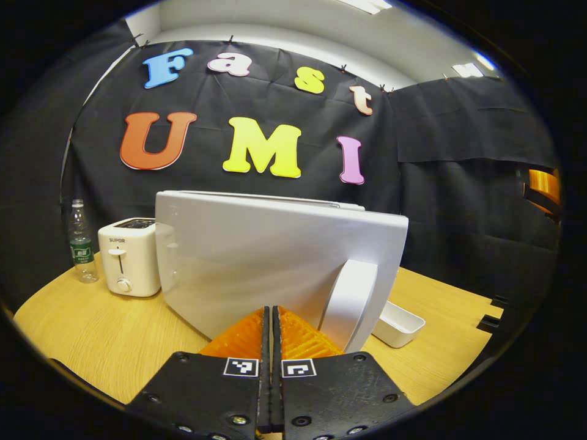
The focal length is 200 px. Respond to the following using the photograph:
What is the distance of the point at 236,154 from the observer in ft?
2.441

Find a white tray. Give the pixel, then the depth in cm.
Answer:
(398, 322), 28.6 cm

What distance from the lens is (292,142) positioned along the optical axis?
0.846m

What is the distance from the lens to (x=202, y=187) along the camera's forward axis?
0.695 meters

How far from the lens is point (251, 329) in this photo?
0.342ft

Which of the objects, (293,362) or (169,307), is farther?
(169,307)

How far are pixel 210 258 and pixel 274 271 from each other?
77mm

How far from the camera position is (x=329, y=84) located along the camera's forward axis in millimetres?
897

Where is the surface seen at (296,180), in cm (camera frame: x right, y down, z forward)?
(1.7, -20.3, 86.9)

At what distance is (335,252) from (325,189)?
32.14 inches

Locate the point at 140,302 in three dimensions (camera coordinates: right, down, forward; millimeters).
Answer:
(-299, 188, 266)

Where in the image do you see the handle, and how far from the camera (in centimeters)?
(348, 304), 10.7 centimeters

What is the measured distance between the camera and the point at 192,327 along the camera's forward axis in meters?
0.244

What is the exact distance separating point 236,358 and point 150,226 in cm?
39.2

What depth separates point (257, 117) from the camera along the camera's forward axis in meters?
0.758

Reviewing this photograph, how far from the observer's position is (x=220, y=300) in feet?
0.611

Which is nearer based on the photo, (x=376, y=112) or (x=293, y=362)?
(x=293, y=362)

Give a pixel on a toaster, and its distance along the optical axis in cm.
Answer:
(129, 256), 26.5 cm

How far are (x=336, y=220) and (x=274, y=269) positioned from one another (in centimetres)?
6.7

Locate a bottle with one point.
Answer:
(81, 242)

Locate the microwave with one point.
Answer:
(316, 205)

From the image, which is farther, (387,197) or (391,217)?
(387,197)
